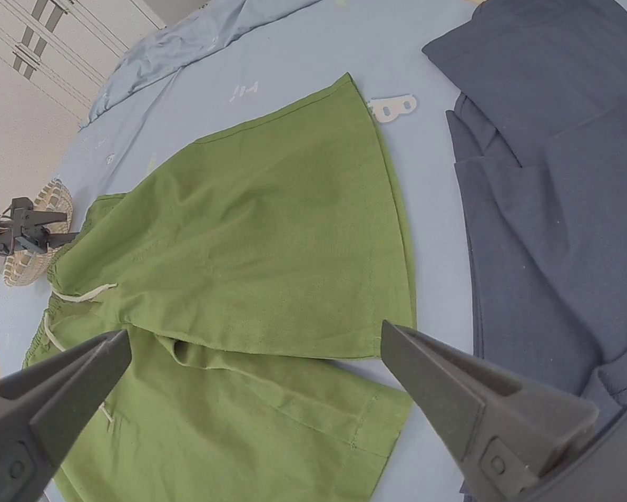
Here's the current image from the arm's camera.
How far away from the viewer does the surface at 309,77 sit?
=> 29.2 cm, roughly.
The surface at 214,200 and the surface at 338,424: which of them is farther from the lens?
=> The surface at 214,200 lies farther out.
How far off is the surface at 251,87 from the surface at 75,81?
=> Close to 193.6 cm.
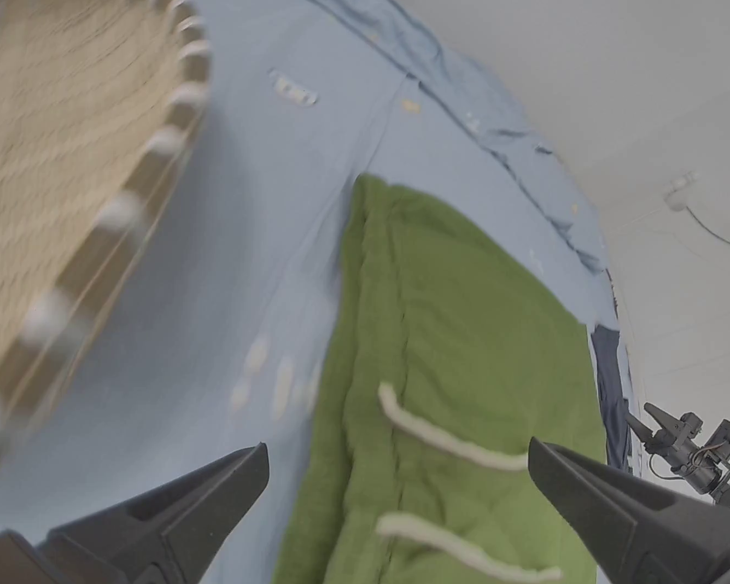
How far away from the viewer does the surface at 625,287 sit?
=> 83.3 cm, roughly.
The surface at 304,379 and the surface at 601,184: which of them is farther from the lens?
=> The surface at 601,184 lies farther out.
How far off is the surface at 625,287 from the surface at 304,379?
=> Close to 124.8 cm.
